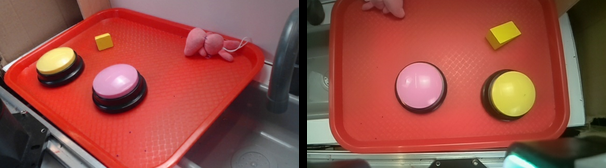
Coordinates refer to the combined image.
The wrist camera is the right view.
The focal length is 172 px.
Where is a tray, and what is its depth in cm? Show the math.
Location: (450, 138)
Edges: (329, 68), (564, 63)
Apparent span = sqrt((564 - 329)**2 + (68 - 63)**2) = 235 px
Physical span ~ 43.2 cm
Depth = focal length * physical span / apparent span = 172 * 43.2 / 235 = 31.6 cm
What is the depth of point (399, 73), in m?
0.294
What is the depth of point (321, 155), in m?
0.313
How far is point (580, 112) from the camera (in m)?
0.311
